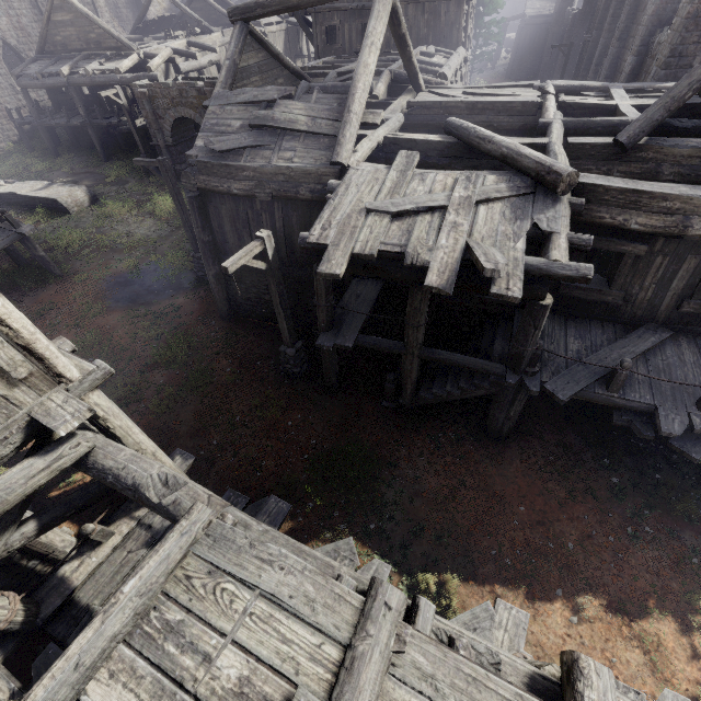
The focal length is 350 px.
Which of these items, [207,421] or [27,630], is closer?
[27,630]

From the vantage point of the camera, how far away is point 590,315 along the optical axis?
854cm

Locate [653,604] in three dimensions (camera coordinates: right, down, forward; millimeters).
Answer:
(5745, 4810, 6648)

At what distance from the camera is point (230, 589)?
3.55m

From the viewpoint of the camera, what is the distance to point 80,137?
2758cm

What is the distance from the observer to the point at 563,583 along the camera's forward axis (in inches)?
277

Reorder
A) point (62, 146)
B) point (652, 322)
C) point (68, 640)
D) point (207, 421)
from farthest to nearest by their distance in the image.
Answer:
point (62, 146), point (207, 421), point (652, 322), point (68, 640)

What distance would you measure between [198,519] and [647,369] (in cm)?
889

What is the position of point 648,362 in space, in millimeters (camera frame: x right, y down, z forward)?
(6450, 249, 7574)

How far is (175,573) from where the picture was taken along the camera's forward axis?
144 inches

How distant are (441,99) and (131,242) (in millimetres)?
15586

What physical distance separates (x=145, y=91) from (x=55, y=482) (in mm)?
21511

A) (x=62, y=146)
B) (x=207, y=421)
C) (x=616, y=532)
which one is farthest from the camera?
(x=62, y=146)

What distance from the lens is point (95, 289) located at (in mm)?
14703

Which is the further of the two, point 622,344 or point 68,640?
point 622,344

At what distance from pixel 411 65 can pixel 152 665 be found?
52.0 feet

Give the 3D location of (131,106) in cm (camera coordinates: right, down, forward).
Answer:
(-1404, -1566, 2252)

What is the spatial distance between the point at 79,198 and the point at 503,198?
23.8 metres

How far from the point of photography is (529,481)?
27.9 ft

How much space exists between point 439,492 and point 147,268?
611 inches

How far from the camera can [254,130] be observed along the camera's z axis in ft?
30.7

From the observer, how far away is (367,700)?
284 centimetres
